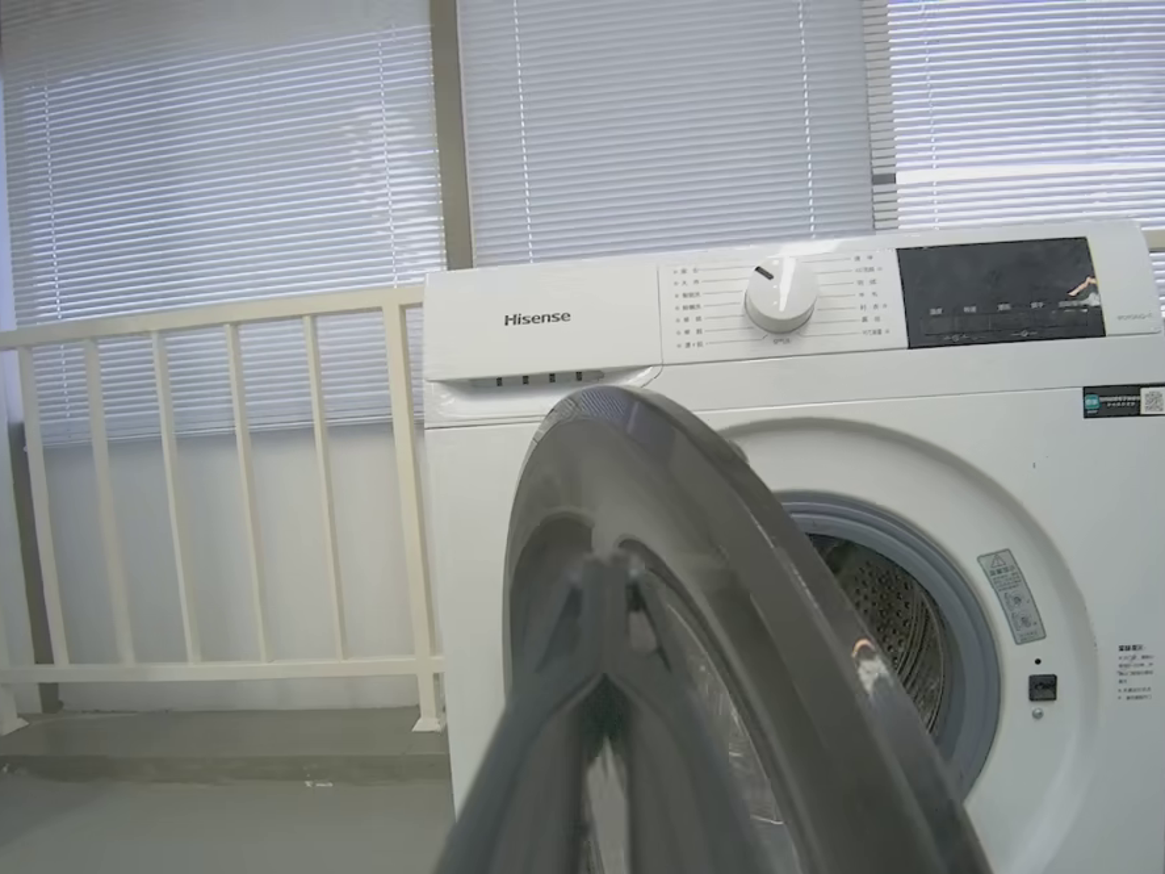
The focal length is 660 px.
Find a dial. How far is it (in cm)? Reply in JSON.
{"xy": [778, 295], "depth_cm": 48.7}
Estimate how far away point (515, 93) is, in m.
1.301
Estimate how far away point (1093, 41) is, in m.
1.190
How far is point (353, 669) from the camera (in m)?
1.325
